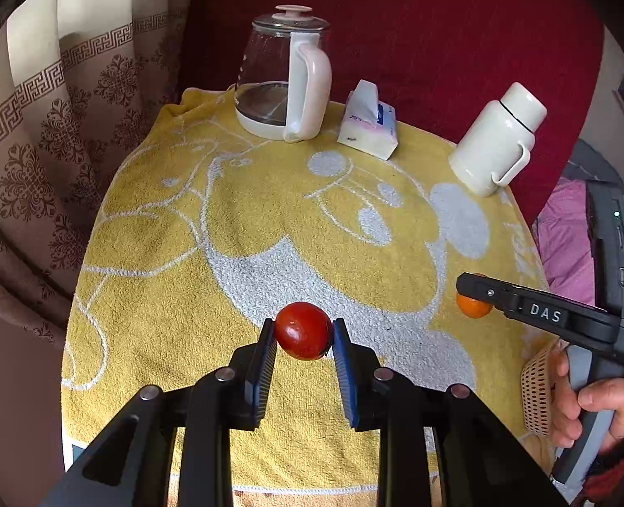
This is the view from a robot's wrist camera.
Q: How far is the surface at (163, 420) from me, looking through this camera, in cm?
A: 5.9 cm from the camera.
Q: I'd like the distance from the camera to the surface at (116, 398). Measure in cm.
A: Roughly 15.2 cm from the viewpoint.
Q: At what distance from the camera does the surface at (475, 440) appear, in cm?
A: 4.5 cm.
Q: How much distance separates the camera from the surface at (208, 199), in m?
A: Estimated at 0.279 m.
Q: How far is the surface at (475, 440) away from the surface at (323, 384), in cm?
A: ~18.9 cm
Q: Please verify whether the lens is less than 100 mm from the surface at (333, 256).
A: No
